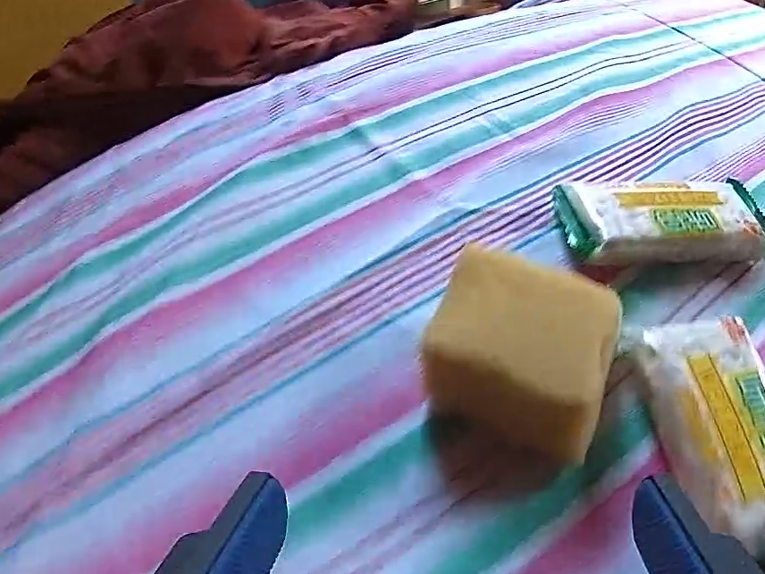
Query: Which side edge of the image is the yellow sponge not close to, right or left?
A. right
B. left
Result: B.
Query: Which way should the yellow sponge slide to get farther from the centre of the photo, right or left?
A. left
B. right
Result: B.
